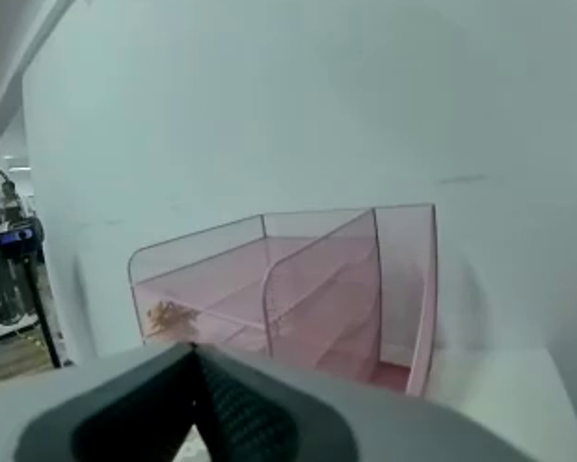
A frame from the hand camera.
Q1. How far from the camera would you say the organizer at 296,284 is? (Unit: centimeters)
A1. 25.0 centimeters

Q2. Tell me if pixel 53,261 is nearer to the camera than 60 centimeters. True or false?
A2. False

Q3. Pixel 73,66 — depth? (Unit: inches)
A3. 33.7 inches

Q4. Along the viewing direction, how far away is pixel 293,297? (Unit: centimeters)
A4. 24.4 centimeters

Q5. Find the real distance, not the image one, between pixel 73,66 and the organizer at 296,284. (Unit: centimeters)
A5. 132.3 centimeters

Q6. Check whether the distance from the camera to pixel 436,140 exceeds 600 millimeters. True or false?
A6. False

